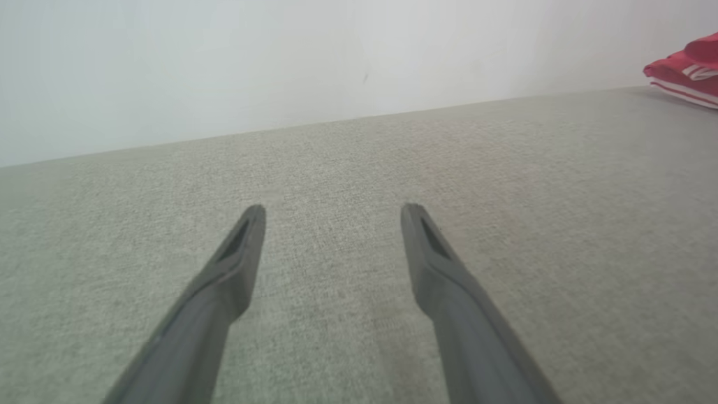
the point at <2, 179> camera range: 22 cm
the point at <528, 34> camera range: 55 cm
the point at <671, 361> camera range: 12 cm
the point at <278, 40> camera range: 42 cm
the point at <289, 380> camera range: 11 cm
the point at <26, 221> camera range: 17 cm
